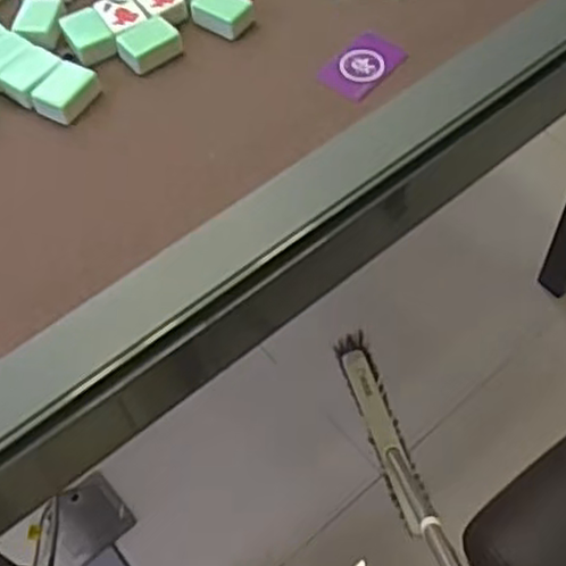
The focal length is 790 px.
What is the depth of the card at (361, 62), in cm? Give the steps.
Edge pixels: (334, 90), (389, 41)
True size: about 7.3 cm
Size in the image = sqrt((389 - 334)^2 + (90 - 41)^2) = 74 px
Depth = focal length * true size / size in the image = 790 * 7.3 / 74 = 77.9 cm
